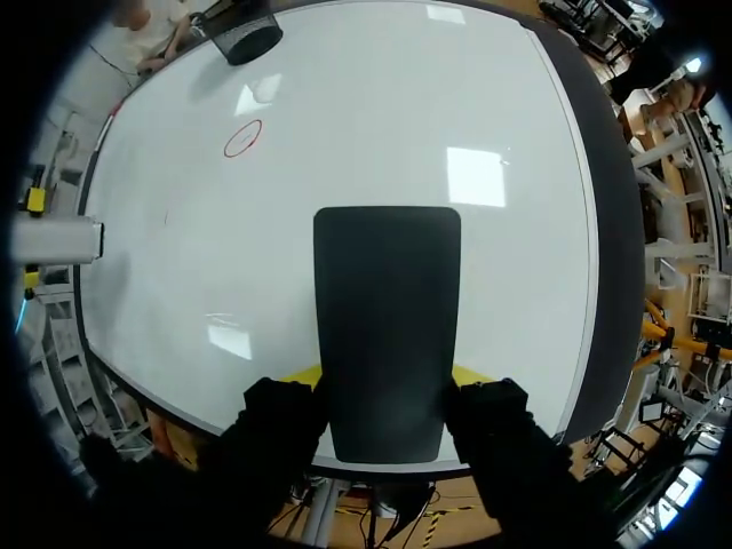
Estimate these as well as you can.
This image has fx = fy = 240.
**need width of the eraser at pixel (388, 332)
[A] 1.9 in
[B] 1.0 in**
[A] 1.9 in

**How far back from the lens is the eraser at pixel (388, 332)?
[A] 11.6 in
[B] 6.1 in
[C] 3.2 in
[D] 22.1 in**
[C] 3.2 in

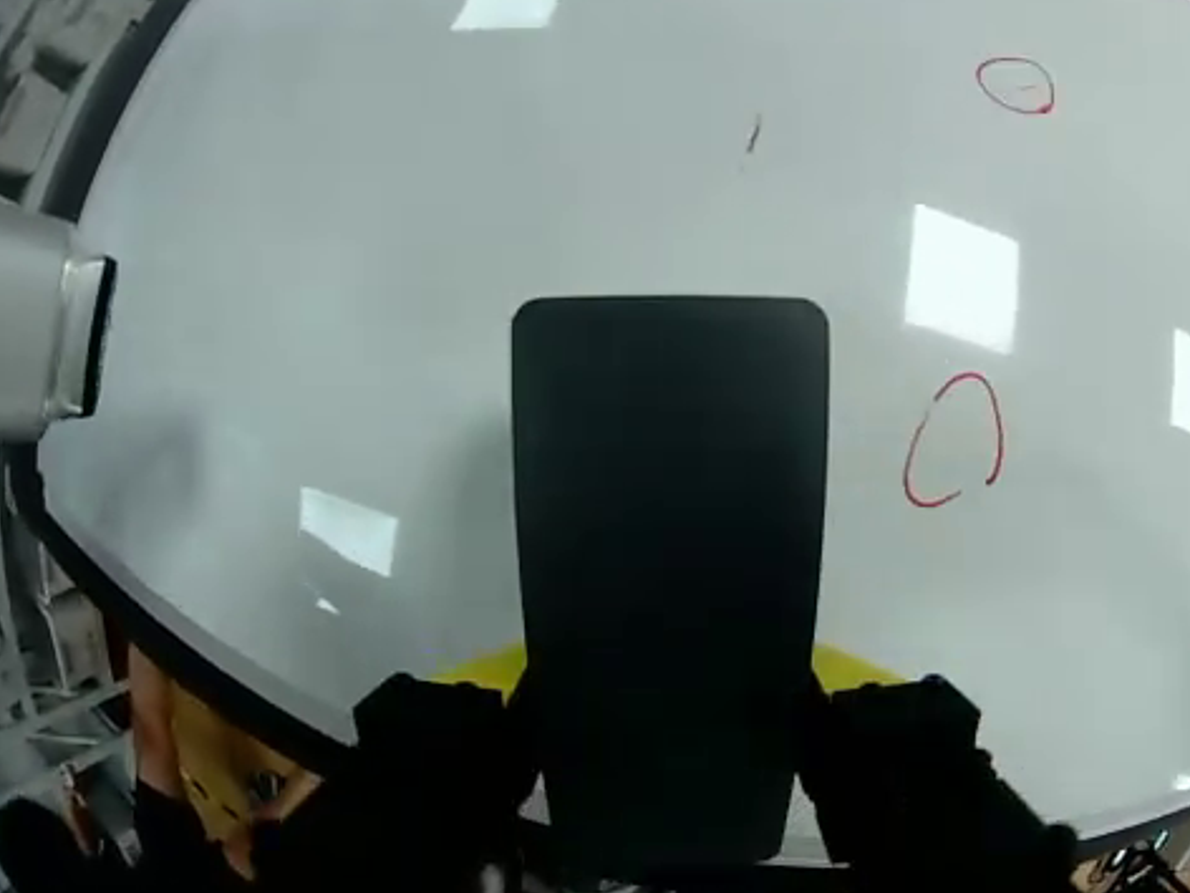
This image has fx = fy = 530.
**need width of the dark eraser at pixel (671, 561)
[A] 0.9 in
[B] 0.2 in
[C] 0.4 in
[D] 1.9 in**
[D] 1.9 in

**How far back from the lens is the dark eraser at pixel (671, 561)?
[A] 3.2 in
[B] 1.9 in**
[A] 3.2 in

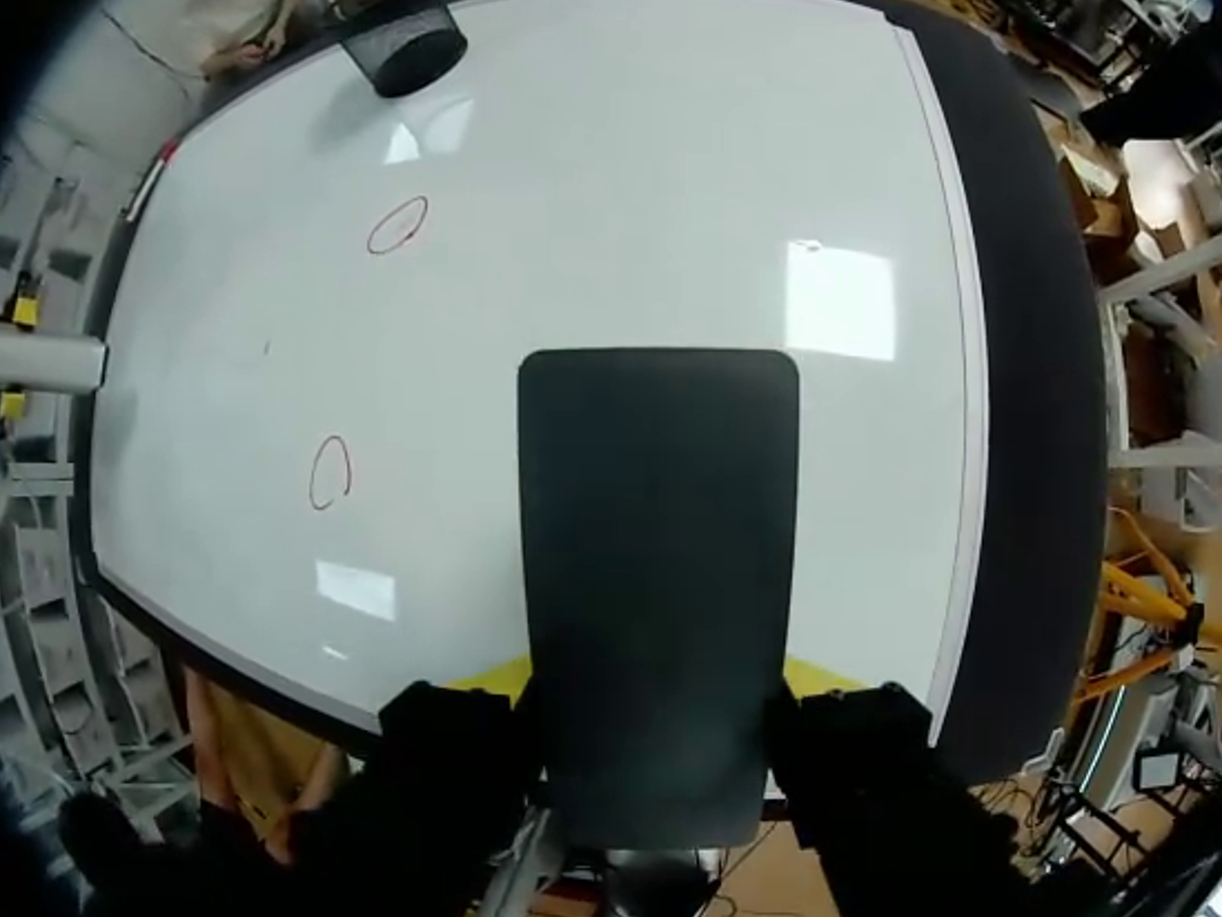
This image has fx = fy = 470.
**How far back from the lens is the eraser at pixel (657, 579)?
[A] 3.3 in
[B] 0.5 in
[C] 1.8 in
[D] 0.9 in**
[A] 3.3 in

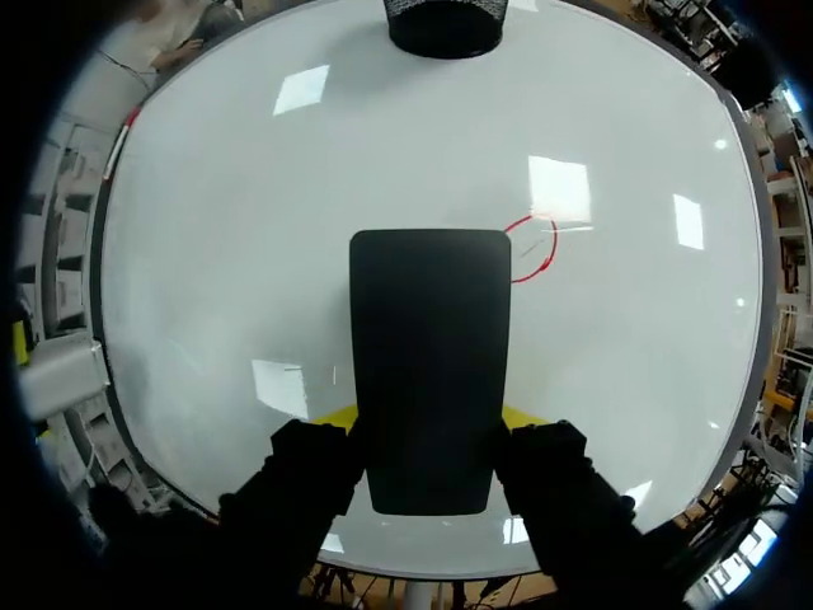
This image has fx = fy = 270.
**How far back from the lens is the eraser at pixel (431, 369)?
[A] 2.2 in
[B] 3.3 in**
[B] 3.3 in

